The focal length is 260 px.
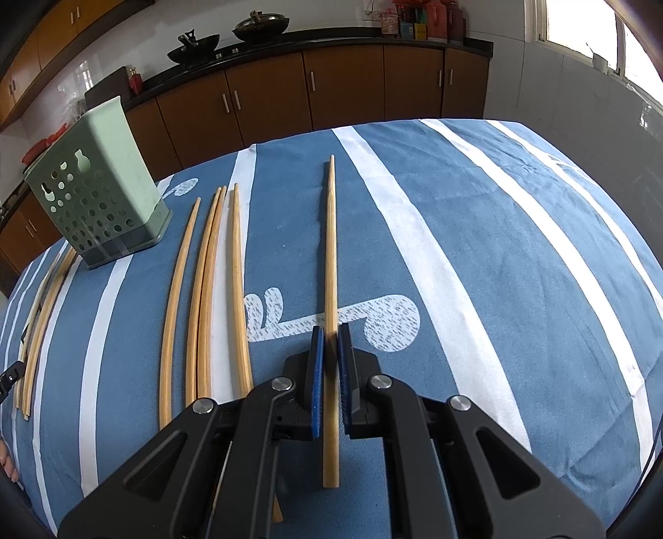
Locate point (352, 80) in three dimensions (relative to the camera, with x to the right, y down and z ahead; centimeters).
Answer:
(10.5, -95.9, 104.1)

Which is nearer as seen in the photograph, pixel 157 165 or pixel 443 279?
pixel 443 279

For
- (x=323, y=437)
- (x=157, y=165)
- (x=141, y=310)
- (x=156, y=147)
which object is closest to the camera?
(x=323, y=437)

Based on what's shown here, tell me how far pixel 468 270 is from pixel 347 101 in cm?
132.1

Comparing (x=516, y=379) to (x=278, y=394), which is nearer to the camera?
(x=278, y=394)

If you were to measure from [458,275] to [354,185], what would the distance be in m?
0.120

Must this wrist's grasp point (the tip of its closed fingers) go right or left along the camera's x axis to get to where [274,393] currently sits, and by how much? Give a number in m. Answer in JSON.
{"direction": "left", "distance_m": 0.019}

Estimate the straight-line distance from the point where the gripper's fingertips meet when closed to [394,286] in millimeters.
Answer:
48

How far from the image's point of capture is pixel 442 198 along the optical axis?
0.193m

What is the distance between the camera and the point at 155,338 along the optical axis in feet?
0.456

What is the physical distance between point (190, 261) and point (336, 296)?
0.400ft

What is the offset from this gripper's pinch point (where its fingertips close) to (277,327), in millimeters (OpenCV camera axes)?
(-31, -4, 9)

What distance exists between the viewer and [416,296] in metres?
0.141

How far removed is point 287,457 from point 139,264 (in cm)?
20.5

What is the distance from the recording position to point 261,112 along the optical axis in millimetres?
1077

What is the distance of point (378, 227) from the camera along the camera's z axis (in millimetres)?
179

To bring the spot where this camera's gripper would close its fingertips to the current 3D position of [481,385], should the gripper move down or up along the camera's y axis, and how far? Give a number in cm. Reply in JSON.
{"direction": "down", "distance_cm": 2.1}

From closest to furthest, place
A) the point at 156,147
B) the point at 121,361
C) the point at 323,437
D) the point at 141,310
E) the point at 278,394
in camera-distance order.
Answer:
the point at 278,394, the point at 323,437, the point at 121,361, the point at 141,310, the point at 156,147

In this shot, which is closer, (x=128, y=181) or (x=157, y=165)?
(x=128, y=181)

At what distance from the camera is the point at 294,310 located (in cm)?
14.4

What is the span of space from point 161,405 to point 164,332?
4.9 centimetres

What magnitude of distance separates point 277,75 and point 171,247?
1184 millimetres

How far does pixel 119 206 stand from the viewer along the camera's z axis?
162mm

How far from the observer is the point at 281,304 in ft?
0.484

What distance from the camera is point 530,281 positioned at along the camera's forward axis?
0.134 metres

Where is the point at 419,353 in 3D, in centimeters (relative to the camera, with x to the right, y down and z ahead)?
(4.4, 4.2, 12.0)

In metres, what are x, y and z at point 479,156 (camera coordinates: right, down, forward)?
(0.170, -0.130, 0.237)
